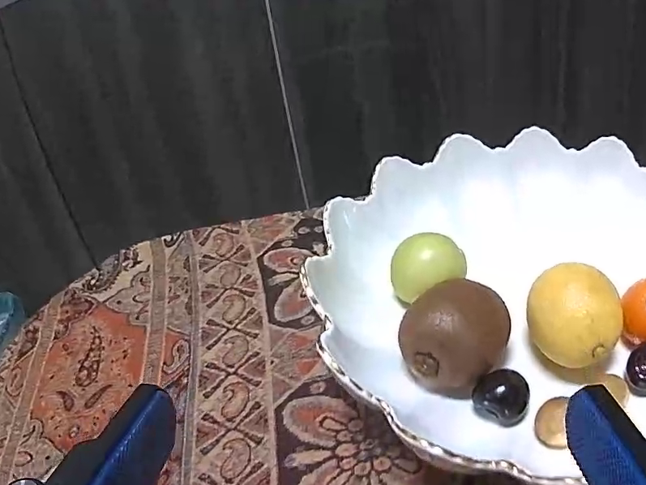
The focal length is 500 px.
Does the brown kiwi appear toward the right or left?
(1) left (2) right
2
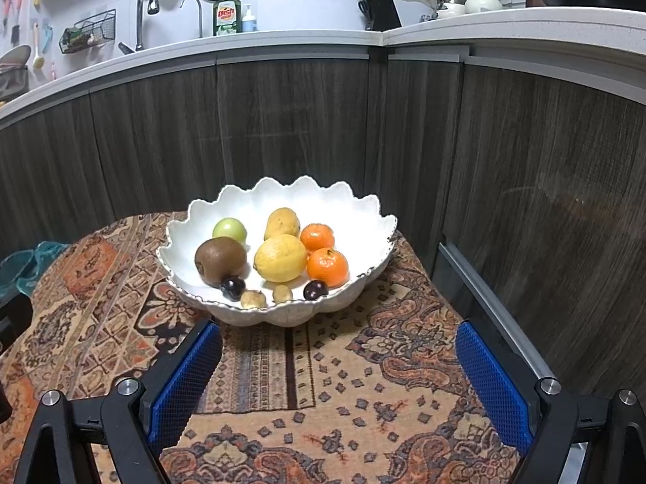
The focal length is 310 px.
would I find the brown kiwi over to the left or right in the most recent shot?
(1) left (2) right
1
